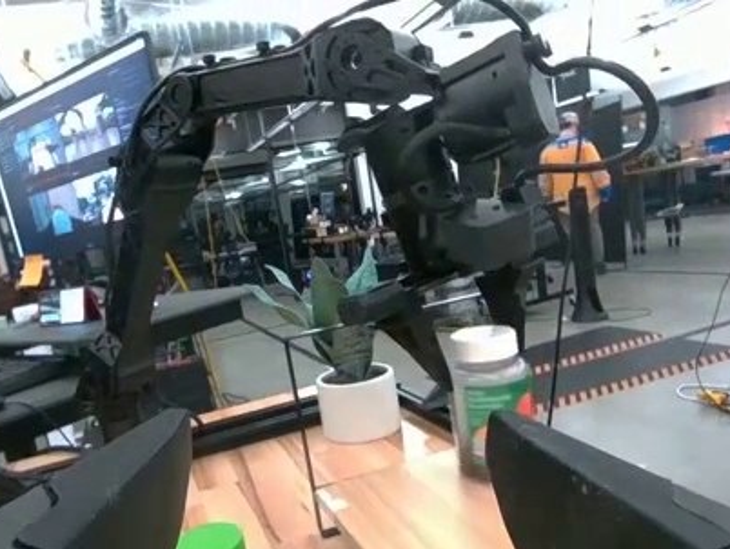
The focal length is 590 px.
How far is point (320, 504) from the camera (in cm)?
50.6
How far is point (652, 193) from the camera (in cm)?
461.1
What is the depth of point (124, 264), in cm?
64.1
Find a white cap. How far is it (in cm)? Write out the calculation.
Pixel: (485, 342)
Edges: (453, 344), (516, 344)
Size in the image = 516 - 453 = 63 px
Actual size ~ 4.7 cm
Distance from the camera = focal length * actual size / size in the image = 590 * 4.7 / 63 = 44.0 cm
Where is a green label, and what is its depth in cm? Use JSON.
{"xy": [502, 397], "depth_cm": 44.1}
